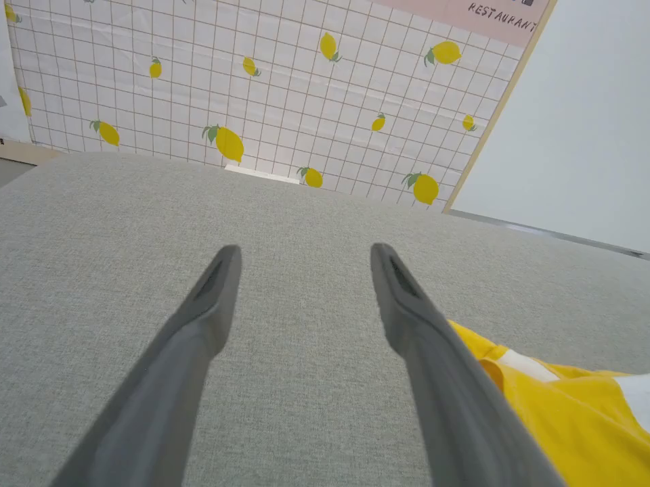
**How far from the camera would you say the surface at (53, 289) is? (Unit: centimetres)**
Somewhere near 21.6 cm.

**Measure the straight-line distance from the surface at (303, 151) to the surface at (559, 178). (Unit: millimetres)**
It's about 946 mm.

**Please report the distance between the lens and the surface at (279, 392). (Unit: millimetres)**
Approximately 203 mm.

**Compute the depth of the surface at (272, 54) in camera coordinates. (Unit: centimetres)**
Close to 76.9 cm.

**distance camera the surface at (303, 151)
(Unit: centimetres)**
91.6 cm, roughly.

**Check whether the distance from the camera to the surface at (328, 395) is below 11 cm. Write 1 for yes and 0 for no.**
0

